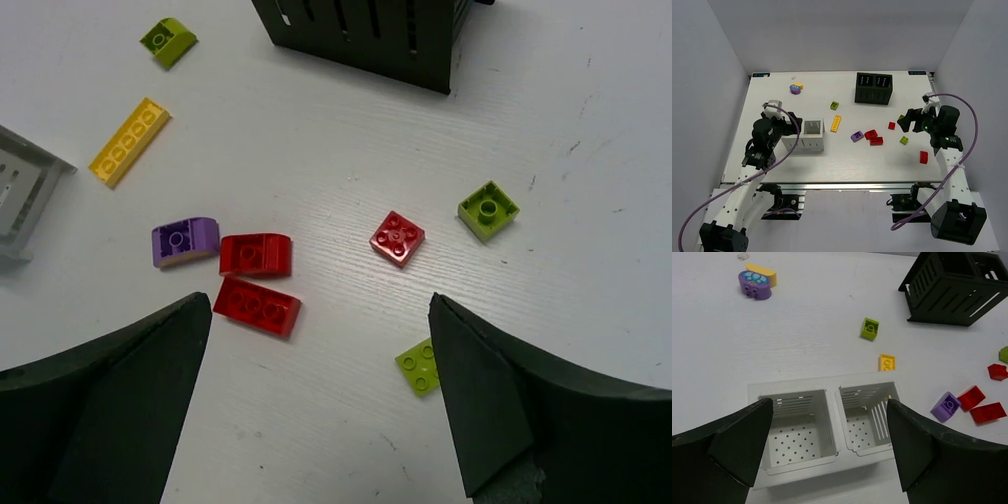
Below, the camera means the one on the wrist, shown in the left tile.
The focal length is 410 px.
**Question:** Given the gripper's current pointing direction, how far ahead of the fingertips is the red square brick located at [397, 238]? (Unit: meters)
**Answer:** The red square brick located at [397, 238]: 0.134 meters.

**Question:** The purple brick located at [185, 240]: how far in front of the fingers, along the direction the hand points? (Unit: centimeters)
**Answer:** Looks like 15.9 centimeters.

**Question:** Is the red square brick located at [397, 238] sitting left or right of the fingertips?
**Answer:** Going by the photo, right.

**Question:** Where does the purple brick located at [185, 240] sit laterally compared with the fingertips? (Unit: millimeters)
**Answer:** For the purple brick located at [185, 240]: 128 millimeters left.

